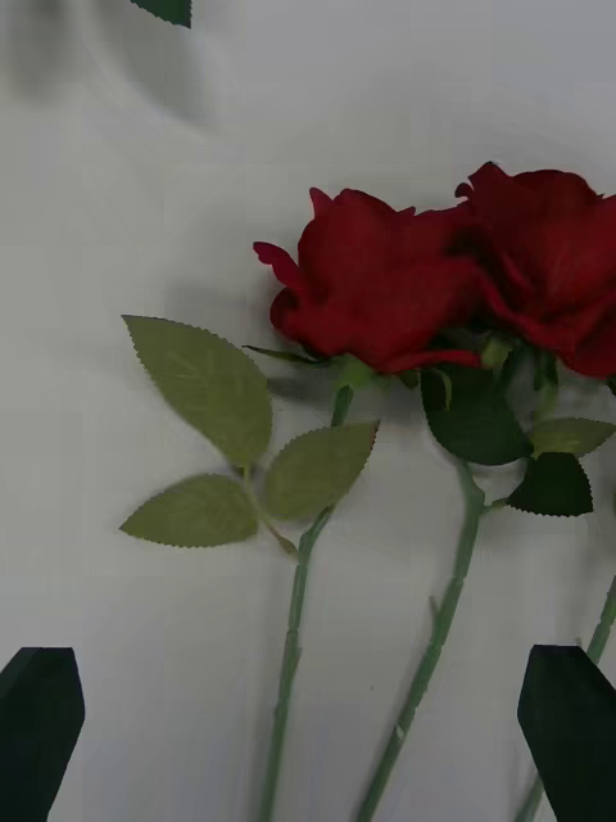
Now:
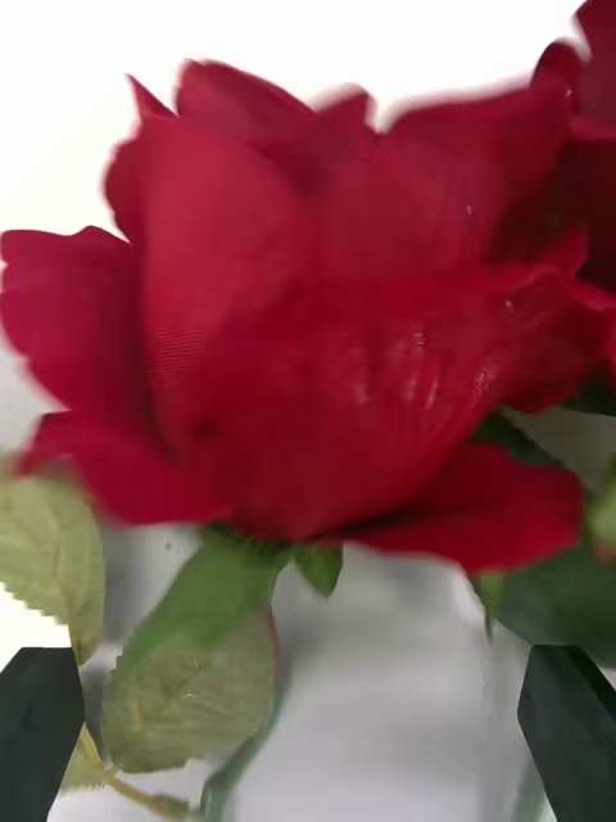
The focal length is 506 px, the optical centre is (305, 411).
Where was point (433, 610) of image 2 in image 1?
[415, 449]
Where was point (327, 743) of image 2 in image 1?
[361, 524]
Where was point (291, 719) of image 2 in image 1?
[342, 510]
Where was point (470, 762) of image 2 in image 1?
[435, 538]
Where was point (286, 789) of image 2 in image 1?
[339, 552]
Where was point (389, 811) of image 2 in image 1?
[393, 566]
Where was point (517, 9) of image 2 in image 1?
[448, 157]
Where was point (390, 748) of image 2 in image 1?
[394, 528]
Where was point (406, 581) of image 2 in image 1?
[401, 432]
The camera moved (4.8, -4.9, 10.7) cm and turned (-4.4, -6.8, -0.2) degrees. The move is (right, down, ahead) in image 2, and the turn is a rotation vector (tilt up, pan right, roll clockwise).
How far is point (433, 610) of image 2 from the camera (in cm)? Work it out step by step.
Match in image 1: (415, 449)
Lens distortion: small
Corrected for the turn = (415, 449) rotated by (4.4, 6.8, 0.2) degrees = (479, 411)
Shift in y = 411 - 610 = -199 px
Pixels from centre = 411 - 411 = 0 px
Depth = (focal length × move down - pixels from centre × move ahead) / shift = (506 × (-4.9) - 0 × 10.7) / (-199) = (-2479.4 - 0) / (-199) = -2479.4 / (-199) = 12.5 cm
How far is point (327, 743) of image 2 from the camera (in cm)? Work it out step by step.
Match in image 1: (361, 524)
Lens distortion: small
Corrected for the turn = (361, 524) rotated by (4.4, 6.8, 0.2) degrees = (421, 486)
Shift in y = 486 - 743 = -257 px
Pixels from centre = 486 - 411 = 75 px
Depth = (focal length × move down - pixels from centre × move ahead) / shift = (506 × (-4.9) - 75 × 10.7) / (-257) = (-2479.4 - 802.5) / (-257) = -3281.9 / (-257) = 12.8 cm
